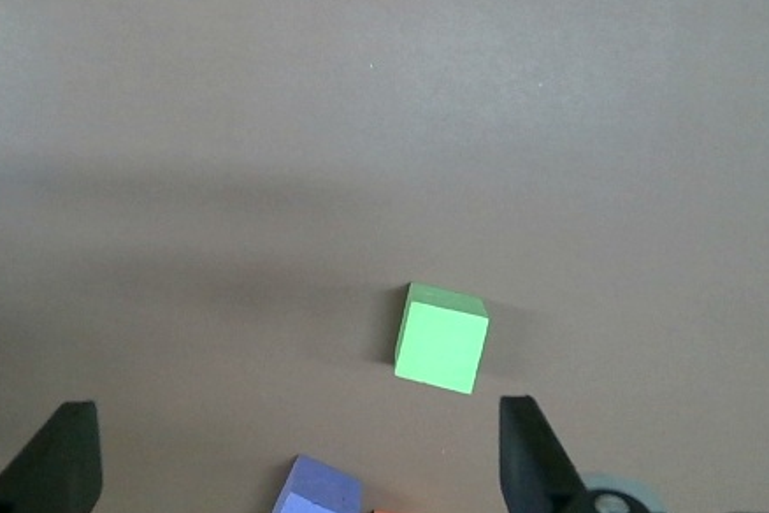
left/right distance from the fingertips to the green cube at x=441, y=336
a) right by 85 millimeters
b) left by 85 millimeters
a)

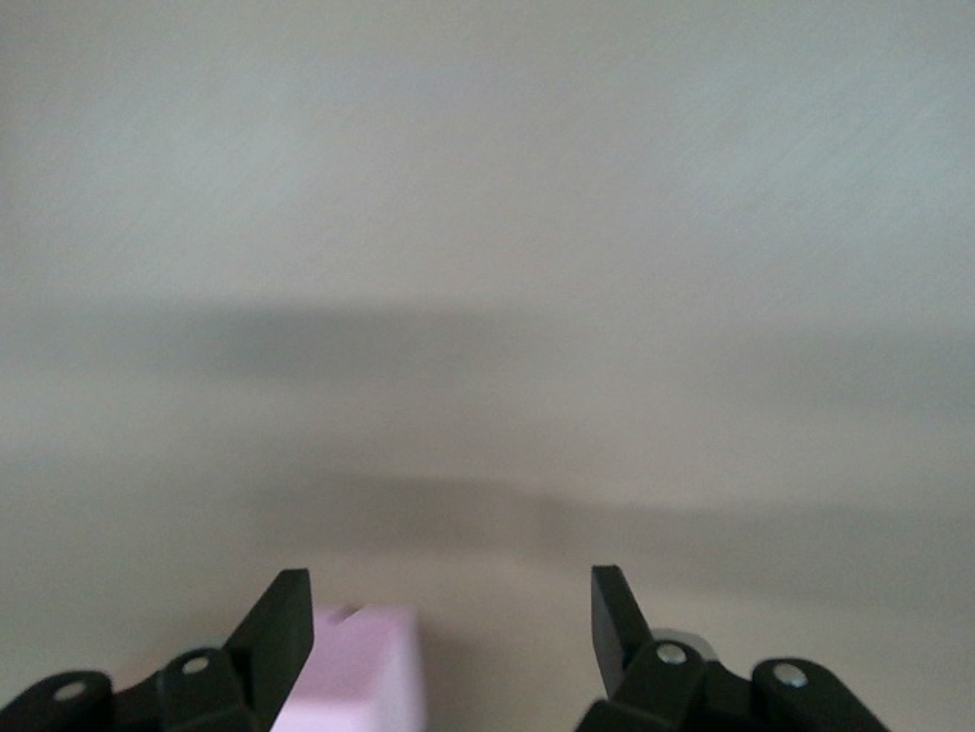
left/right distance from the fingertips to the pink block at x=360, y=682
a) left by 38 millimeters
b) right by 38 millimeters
a)

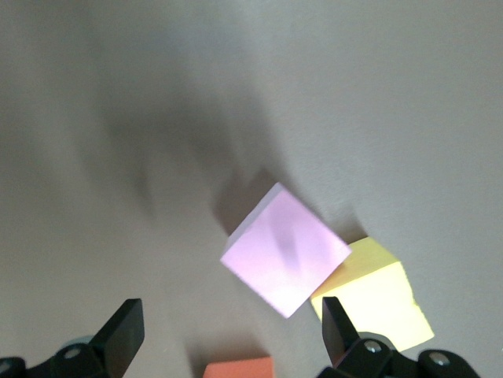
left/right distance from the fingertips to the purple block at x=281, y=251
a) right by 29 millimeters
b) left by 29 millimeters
a)

